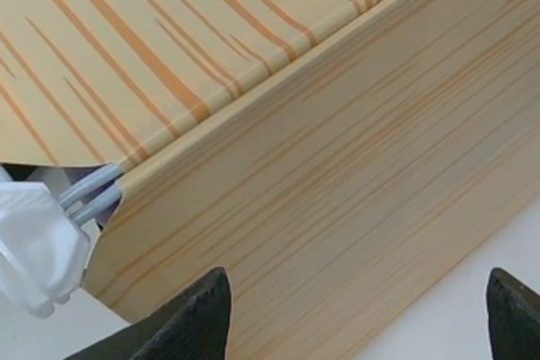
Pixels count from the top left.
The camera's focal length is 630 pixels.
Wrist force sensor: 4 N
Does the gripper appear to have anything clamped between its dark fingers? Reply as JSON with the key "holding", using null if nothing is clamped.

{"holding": null}

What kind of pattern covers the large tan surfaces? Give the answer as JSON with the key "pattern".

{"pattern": "wood grain with darker streaks"}

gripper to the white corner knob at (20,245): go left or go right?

Left.

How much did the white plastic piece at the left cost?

I can't tell its price from a photo.

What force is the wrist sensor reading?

The wrist force sensor reads 4 N.

